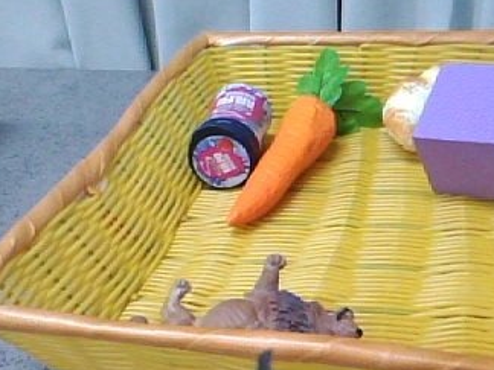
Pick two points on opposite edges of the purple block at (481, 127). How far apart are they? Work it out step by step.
Actual size ≈ 8.1 cm
Opposite edges: (473, 195), (489, 64)
Apparent size = sqrt((489 - 473)^2 + (195 - 64)^2) = 132 px
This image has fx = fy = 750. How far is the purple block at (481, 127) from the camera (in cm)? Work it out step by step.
Depth = focal length * actual size / apparent size = 750 * 8.1 / 132 = 46.0 cm
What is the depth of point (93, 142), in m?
0.632
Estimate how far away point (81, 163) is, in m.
0.447
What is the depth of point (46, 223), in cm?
38.7
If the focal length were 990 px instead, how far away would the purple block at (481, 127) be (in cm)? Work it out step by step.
Depth = focal length * actual size / apparent size = 990 * 8.1 / 132 = 60.8 cm
